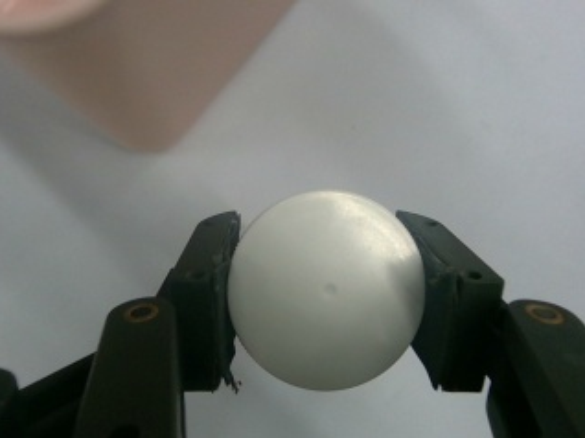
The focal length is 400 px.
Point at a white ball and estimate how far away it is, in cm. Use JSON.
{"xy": [324, 289], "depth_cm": 8.1}
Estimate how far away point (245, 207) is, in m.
0.21
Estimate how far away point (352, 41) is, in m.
0.22
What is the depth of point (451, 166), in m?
0.22
